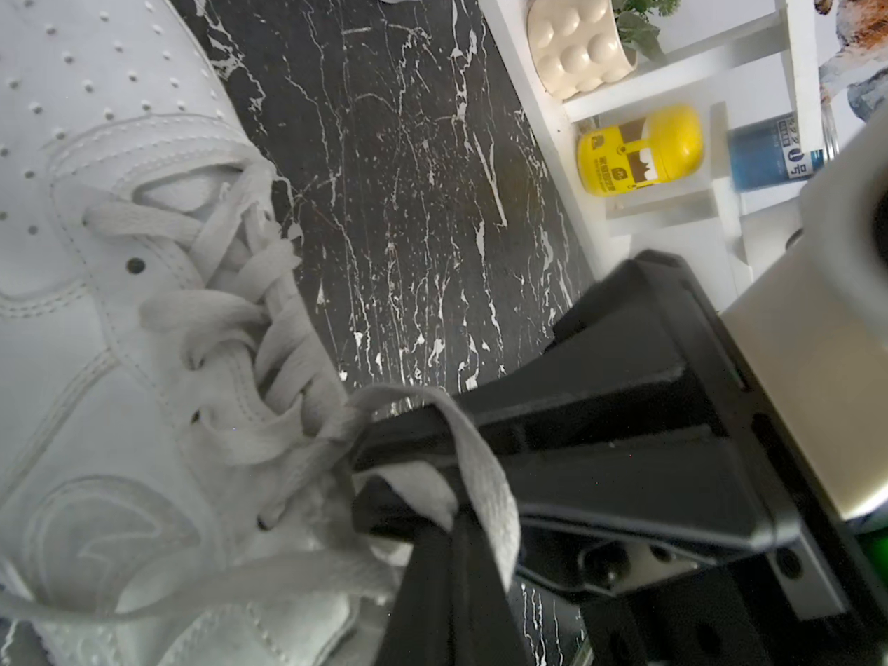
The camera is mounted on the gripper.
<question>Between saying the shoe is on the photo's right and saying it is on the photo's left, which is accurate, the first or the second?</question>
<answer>the second</answer>
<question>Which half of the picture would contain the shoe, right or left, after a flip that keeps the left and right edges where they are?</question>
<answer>left</answer>
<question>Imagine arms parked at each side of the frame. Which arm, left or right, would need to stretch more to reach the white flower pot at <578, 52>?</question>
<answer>left</answer>
